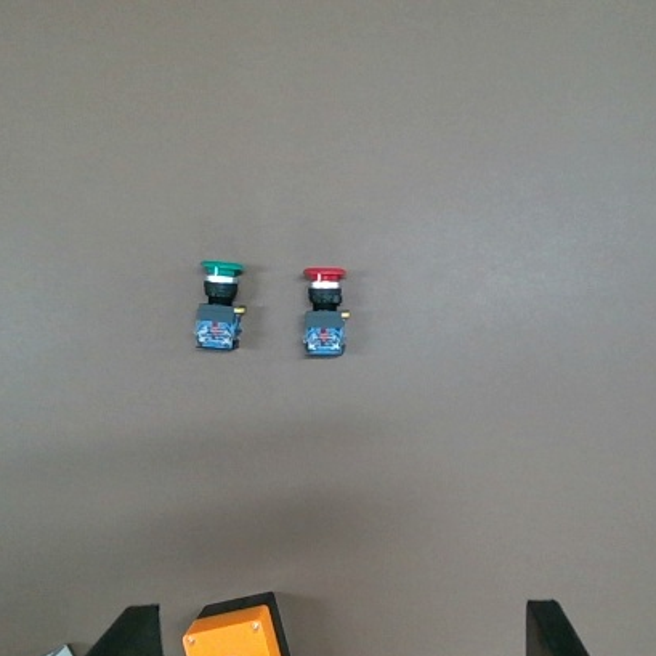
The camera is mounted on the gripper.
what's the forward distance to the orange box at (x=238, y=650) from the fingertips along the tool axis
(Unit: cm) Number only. 35.8
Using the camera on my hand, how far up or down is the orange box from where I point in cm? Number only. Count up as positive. -21.4
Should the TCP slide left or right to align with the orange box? left
